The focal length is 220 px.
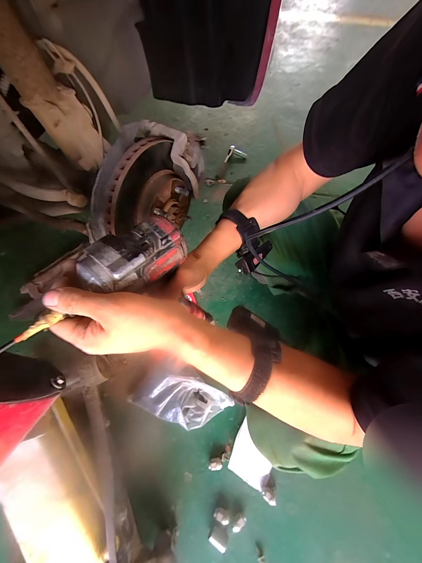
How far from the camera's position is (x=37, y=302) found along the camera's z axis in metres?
0.713

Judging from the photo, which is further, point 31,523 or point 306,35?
point 306,35

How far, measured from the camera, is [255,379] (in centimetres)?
22.3

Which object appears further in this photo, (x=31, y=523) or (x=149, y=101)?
(x=149, y=101)

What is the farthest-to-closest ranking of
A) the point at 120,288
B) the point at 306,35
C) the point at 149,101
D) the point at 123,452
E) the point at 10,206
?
1. the point at 306,35
2. the point at 149,101
3. the point at 123,452
4. the point at 10,206
5. the point at 120,288

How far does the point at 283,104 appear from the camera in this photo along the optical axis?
3.664 ft

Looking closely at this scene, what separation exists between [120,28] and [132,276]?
2.153 ft

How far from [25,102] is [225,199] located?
0.352m

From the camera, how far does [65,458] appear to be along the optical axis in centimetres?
40.7

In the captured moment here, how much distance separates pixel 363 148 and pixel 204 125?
1.025 meters

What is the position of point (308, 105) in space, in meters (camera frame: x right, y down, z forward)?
(0.483, -0.870, 1.073)

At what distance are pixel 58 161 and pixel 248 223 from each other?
0.473m

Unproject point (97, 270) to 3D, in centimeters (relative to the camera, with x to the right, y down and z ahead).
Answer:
(-10.8, -1.0, 20.7)

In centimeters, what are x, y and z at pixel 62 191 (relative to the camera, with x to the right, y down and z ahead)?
(-33.5, -20.3, 48.9)

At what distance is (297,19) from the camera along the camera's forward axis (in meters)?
1.534

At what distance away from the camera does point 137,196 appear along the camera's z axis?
39.4 cm

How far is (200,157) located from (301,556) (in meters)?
0.902

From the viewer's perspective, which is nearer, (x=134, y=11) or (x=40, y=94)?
(x=40, y=94)

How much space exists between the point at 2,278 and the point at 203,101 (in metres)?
0.914

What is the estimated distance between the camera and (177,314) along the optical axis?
218 millimetres

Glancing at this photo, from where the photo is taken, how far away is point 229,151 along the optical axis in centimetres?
95.7

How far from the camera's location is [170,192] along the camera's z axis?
1.397ft

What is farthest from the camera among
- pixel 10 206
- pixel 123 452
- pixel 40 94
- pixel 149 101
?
pixel 149 101
